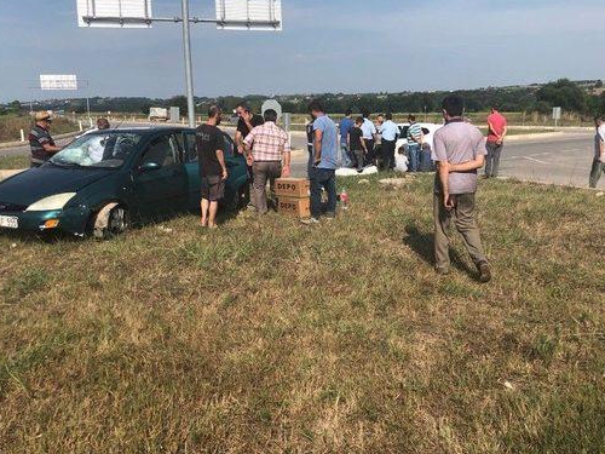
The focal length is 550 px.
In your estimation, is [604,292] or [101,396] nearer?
[101,396]

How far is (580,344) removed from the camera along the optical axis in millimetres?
3946

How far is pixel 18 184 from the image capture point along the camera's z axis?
23.8 ft

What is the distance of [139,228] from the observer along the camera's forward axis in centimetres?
778

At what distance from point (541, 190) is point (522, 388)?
7882mm

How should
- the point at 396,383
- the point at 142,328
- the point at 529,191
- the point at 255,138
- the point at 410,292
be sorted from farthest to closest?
1. the point at 529,191
2. the point at 255,138
3. the point at 410,292
4. the point at 142,328
5. the point at 396,383

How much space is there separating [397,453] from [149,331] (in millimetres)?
2172

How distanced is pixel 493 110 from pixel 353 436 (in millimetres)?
10976

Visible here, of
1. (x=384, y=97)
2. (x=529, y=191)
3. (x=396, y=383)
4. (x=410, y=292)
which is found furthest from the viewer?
(x=384, y=97)

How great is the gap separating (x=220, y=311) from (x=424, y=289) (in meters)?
1.87

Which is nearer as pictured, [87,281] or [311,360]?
[311,360]

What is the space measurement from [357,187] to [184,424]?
354 inches

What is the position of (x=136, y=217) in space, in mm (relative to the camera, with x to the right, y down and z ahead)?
(-2283, -137, 7669)

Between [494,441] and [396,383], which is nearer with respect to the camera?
[494,441]

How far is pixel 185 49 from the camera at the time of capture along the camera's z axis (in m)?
16.4

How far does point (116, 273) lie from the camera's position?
5.77 metres

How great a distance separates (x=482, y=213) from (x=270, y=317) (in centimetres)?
501

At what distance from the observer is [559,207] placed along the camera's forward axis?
853cm

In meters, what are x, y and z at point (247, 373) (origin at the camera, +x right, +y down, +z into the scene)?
(-0.35, 0.92, 3.55)

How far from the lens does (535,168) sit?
54.3 feet

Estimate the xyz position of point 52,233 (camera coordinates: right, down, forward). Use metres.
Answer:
(-3.07, 0.07, 6.90)

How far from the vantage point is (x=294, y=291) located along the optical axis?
509cm

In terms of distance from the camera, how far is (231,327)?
429cm
